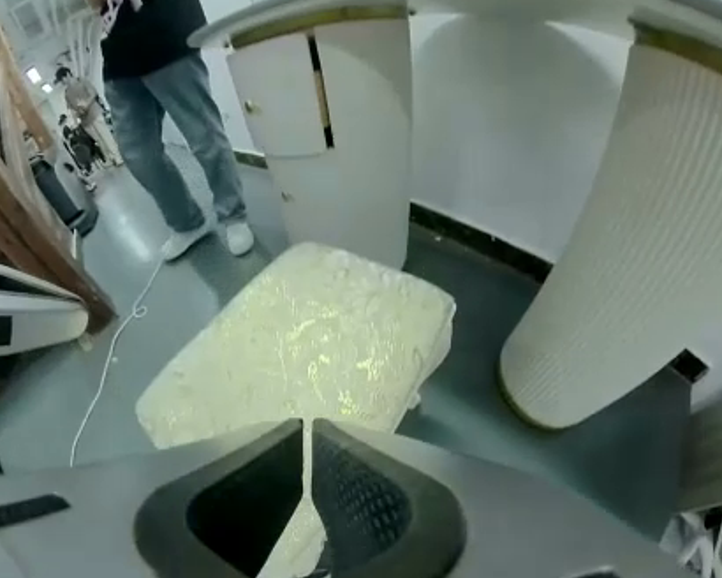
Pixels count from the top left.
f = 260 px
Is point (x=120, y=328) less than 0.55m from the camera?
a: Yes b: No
b

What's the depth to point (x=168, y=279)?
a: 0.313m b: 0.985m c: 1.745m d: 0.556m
b

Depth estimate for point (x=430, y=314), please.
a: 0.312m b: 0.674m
a

